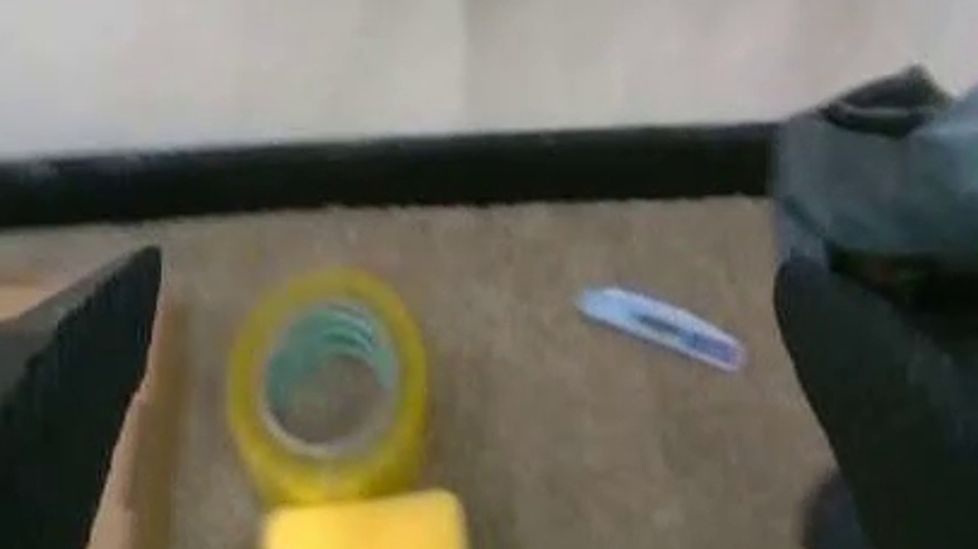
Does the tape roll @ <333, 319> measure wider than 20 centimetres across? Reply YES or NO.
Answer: NO
